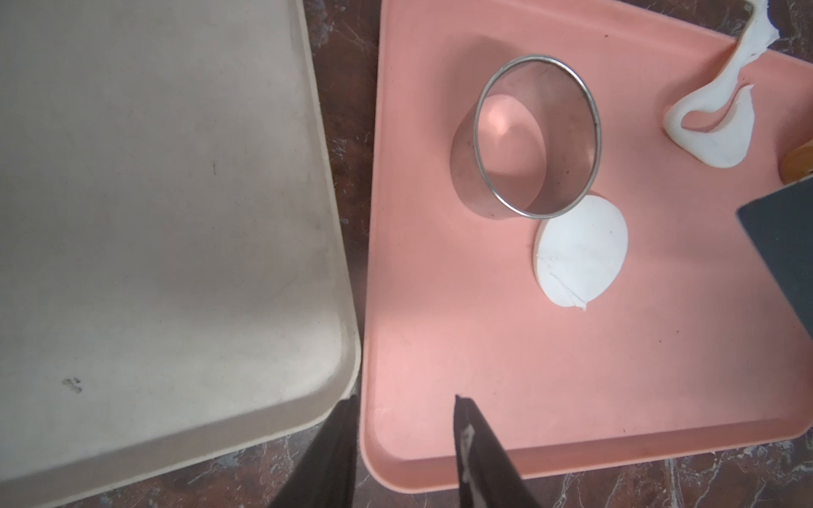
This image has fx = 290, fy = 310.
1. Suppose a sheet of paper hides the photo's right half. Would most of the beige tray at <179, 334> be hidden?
no
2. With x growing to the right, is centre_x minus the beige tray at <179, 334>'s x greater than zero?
yes
